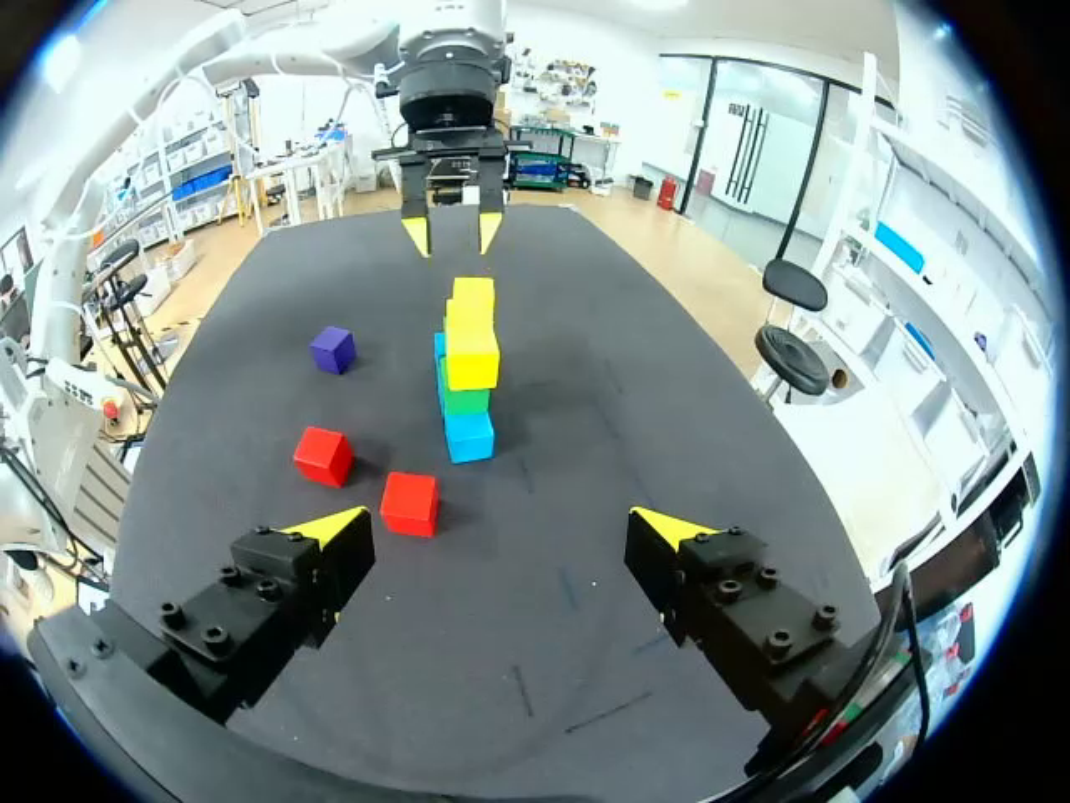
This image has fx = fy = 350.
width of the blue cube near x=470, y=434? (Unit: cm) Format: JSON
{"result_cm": 3.3}
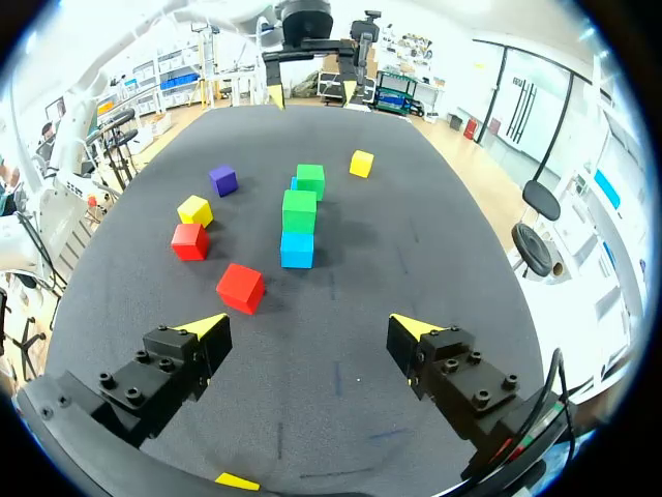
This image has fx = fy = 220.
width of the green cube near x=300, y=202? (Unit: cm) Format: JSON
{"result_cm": 2.9}
